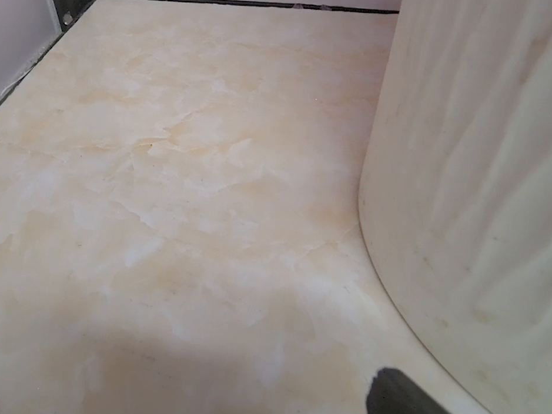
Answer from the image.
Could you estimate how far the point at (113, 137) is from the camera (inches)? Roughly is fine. approximately 10 inches
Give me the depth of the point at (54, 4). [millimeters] approximately 400 millimeters
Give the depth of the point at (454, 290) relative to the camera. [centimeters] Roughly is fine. approximately 17 centimeters
